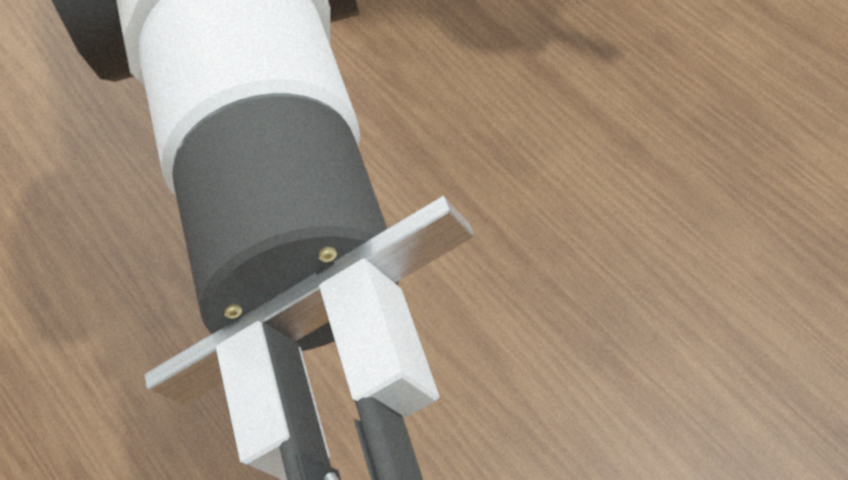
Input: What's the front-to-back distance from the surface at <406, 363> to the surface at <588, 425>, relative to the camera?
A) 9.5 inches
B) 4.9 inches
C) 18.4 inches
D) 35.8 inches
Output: A) 9.5 inches
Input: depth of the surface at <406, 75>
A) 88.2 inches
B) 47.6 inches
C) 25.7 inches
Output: C) 25.7 inches
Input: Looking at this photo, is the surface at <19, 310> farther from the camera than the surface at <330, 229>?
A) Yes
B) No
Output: A) Yes
